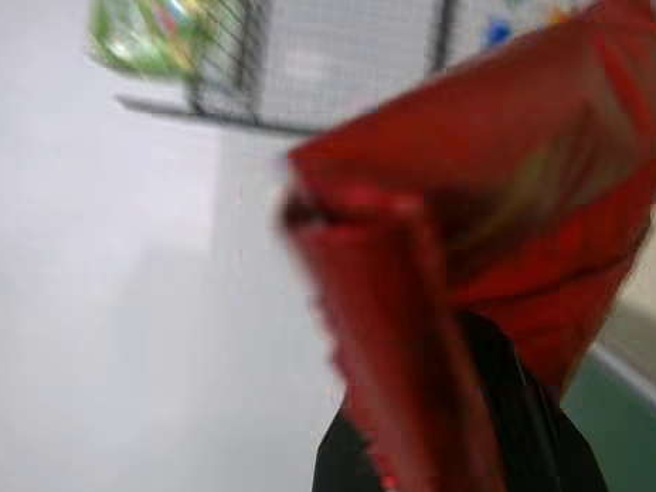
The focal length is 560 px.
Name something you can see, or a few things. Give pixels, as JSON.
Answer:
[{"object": "red foil", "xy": [492, 272]}]

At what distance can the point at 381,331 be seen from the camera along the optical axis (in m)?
0.063

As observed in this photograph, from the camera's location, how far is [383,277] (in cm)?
6.3

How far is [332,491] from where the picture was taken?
65mm

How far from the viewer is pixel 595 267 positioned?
0.338 feet

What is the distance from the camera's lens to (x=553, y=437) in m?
0.066

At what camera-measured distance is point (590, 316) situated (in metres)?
0.106
